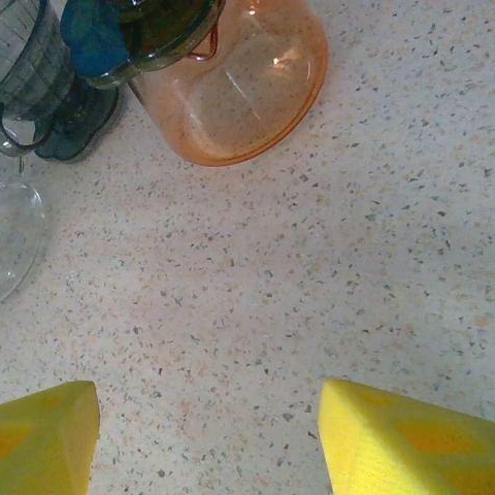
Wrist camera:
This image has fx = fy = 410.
The side of the image the empty smoked-grey dripper seen at (x=25, y=72) must move toward to reach the orange carafe seen at (x=231, y=94) is the right.
Gripper direction (vertical, image) to get closer to the empty smoked-grey dripper seen at (x=25, y=72): up.
